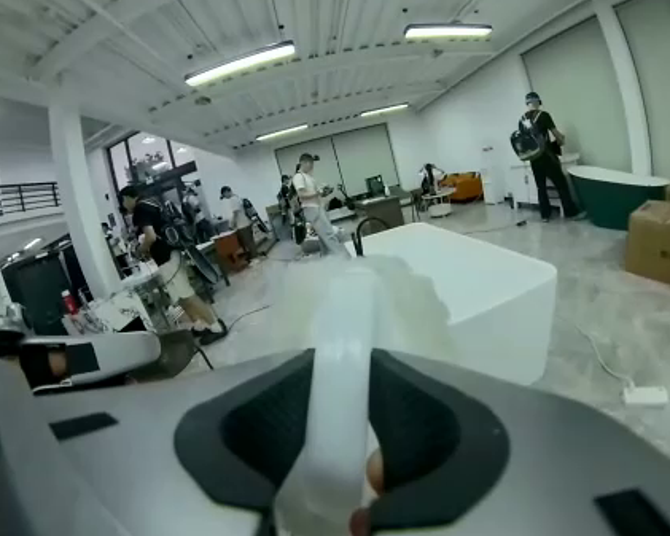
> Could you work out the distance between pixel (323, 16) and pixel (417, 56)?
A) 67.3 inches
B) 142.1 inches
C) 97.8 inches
A)
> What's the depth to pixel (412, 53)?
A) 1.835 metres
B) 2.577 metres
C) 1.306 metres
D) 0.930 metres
B)
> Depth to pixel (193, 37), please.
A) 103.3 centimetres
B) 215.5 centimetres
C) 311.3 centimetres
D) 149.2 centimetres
D)
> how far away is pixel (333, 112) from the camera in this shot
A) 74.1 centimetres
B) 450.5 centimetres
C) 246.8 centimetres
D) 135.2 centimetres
B)
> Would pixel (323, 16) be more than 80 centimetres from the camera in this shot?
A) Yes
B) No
A)
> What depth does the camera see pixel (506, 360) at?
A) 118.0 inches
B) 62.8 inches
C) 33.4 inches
C)
